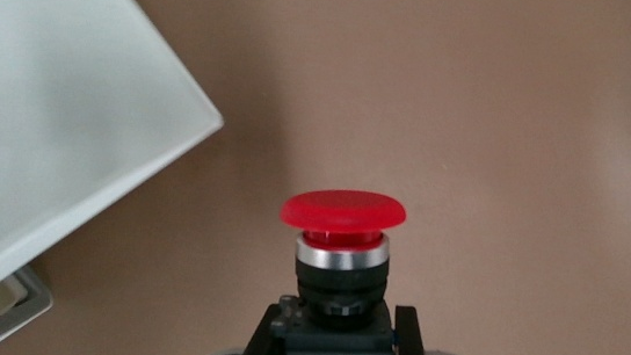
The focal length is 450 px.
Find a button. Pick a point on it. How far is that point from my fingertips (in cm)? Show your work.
Where the fingertips would meet: at (344, 333), depth ≈ 16.4 cm
Button: at (341, 212), depth ≈ 13.0 cm
Forward = object depth − fingertip depth = 13.0 − 16.4 = -3.4 cm
Right of the fingertips ≈ 0.1 cm
Down from the fingertips ≈ -4.7 cm
Total distance = √(forward² + right² + down²) = √((-3.4)² + 0.1² + (-4.7)²) = 5.8 cm
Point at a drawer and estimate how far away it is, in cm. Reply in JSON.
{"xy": [80, 111], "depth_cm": 22.2}
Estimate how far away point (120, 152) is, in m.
0.223
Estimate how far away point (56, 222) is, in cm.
19.5
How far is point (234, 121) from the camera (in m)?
0.369
